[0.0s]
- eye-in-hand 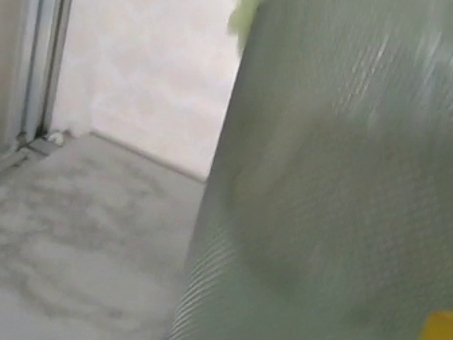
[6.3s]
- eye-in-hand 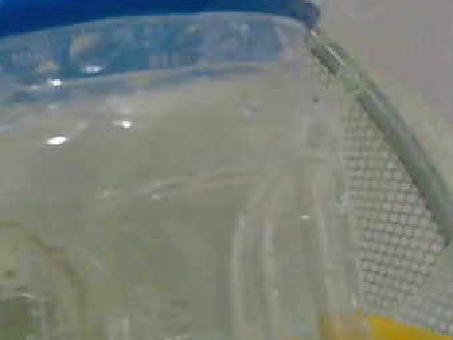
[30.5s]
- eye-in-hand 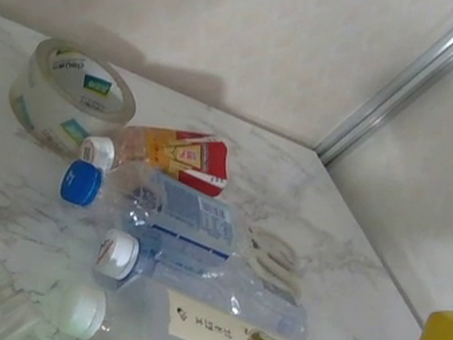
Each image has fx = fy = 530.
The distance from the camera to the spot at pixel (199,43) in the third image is 25.5 in.
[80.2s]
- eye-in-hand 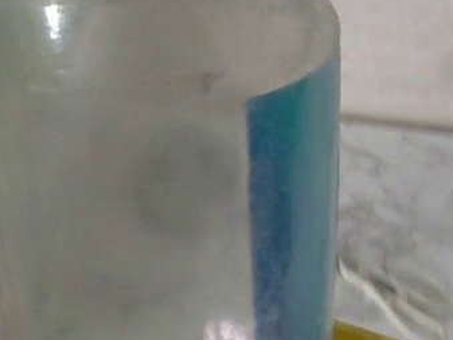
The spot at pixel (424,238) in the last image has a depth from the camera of 24.7 in.
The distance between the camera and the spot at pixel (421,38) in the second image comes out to 12.4 in.
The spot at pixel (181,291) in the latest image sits 2.4 in from the camera.
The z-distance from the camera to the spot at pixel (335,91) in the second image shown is 7.4 in.
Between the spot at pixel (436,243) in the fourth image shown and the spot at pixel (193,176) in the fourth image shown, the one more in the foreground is the spot at pixel (193,176) in the fourth image shown.
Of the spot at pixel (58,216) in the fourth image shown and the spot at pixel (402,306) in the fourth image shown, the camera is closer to the spot at pixel (58,216) in the fourth image shown.
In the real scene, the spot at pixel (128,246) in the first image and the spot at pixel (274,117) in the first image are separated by 9.4 in, point to point.
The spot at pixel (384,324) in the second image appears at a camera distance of 3.5 in.
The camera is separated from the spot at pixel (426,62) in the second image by 12.9 in.
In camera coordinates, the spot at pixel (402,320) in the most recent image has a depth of 21.0 in.
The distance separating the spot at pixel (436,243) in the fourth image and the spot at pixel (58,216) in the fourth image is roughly 24.7 in.
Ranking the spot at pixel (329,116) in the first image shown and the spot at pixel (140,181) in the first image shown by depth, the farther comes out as the spot at pixel (140,181) in the first image shown.
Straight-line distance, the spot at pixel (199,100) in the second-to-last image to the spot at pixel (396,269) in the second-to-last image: 15.0 in.
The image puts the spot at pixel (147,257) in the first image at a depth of 16.6 in.
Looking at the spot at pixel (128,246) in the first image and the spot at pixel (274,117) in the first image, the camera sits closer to the spot at pixel (274,117) in the first image.
